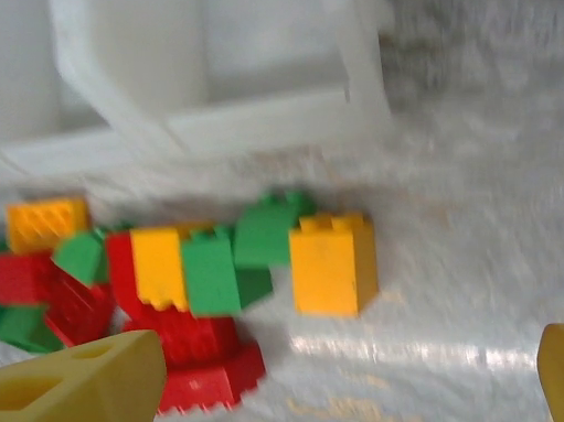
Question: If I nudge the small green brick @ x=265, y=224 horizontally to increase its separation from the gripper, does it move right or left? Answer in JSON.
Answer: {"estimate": "left"}

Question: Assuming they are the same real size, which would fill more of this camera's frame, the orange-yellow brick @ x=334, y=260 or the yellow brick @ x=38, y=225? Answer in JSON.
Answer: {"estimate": "the orange-yellow brick"}

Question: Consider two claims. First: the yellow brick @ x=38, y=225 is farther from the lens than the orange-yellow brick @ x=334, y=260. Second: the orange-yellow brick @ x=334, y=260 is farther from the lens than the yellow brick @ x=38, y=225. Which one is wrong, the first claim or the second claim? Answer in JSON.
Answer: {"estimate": "the second claim"}

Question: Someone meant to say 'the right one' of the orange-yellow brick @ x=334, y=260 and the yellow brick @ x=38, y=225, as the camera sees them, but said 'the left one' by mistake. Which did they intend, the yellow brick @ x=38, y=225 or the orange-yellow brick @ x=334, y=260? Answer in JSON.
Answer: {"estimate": "the orange-yellow brick"}

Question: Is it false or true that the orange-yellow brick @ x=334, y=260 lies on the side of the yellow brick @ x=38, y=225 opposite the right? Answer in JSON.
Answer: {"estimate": "false"}

